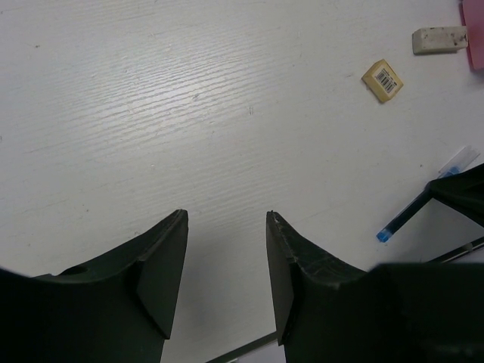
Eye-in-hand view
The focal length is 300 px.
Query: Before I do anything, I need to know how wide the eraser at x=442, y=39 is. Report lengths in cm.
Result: 2.3 centimeters
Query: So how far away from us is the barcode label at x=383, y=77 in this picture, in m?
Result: 0.273 meters
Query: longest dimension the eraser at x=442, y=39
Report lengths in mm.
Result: 55 millimeters
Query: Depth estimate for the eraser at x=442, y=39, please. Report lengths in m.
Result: 0.286 meters
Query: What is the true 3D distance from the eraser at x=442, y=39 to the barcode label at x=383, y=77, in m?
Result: 0.078 meters
